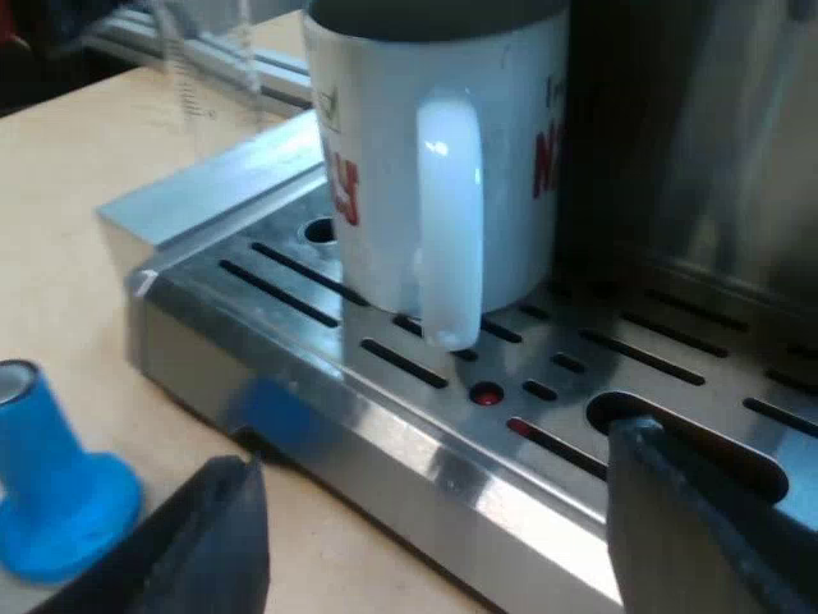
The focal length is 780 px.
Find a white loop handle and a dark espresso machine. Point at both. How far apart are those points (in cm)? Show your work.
White loop handle: at (451, 219), depth ≈ 19.9 cm
Dark espresso machine: at (716, 141), depth ≈ 24.9 cm
Offset in the image plane ≈ 9.1 cm
Depth offset = 24.9 - 19.9 = 5.0 cm
Distance = sqrt(offset in the image plane^2 + depth offset^2) = sqrt(9.1^2 + 5.0^2) = 10.4 cm
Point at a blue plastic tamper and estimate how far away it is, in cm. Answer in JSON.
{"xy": [51, 486], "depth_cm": 25.2}
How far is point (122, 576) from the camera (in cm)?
8.2
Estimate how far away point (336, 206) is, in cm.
26.2
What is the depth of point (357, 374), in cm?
24.9
